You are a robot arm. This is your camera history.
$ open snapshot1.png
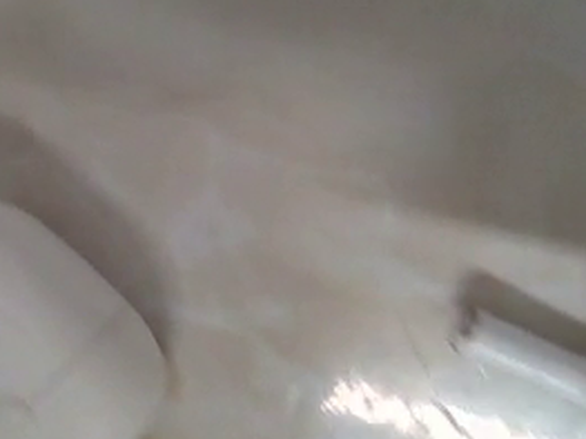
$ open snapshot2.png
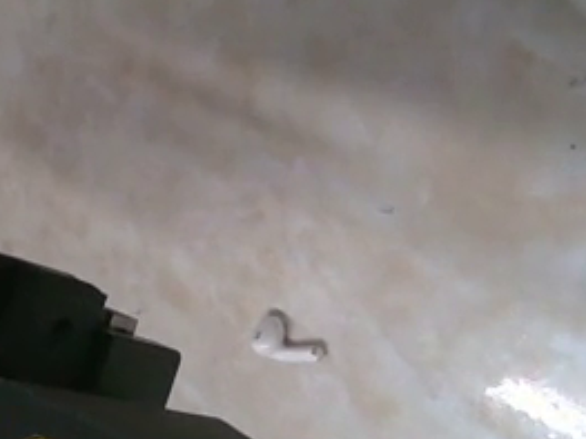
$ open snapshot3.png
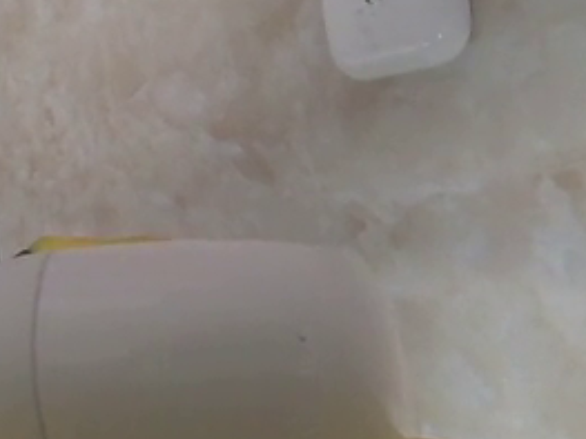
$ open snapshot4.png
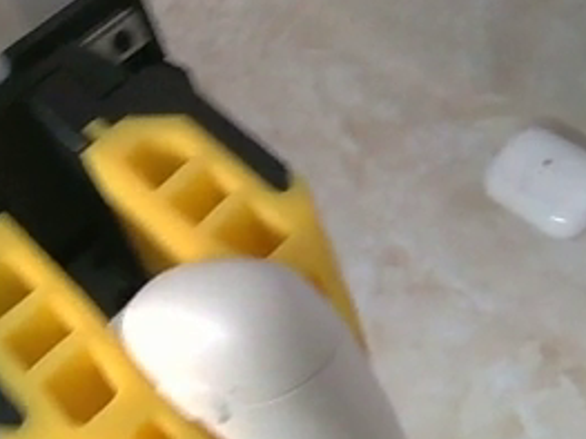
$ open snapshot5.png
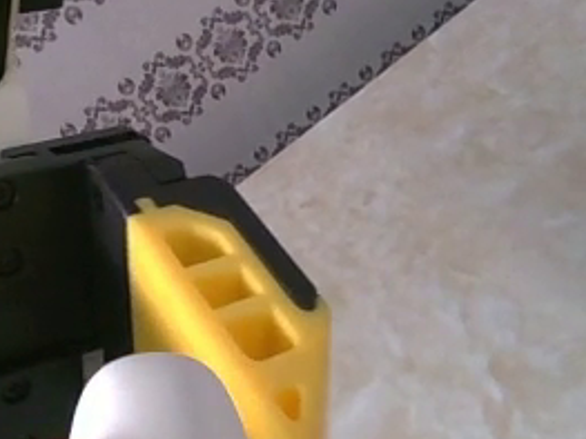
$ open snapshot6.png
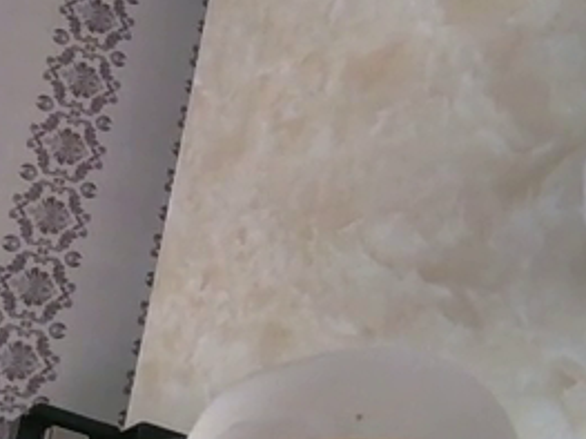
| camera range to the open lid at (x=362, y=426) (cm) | 9.3 |
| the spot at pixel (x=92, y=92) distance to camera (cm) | 73.8 |
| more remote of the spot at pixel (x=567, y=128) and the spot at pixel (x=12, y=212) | spot at pixel (x=12, y=212) |
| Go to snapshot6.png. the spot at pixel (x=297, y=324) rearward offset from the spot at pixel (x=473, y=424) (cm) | 45.0 |
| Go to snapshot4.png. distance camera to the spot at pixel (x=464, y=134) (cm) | 50.2 |
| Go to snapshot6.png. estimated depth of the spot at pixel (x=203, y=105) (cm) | 69.7 |
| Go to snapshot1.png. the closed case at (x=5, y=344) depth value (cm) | 12.2 |
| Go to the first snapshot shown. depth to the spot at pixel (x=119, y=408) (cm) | 12.9 |
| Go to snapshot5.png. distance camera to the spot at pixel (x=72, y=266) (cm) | 18.2 |
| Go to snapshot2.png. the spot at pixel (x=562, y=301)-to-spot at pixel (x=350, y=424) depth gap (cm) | 6.3 |
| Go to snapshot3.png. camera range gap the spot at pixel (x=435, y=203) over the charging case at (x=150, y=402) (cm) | 26.1 |
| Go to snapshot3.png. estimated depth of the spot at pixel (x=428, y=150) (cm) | 33.6 |
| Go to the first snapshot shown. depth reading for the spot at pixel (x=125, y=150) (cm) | 12.9 |
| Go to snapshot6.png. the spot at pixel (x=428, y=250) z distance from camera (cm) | 47.5 |
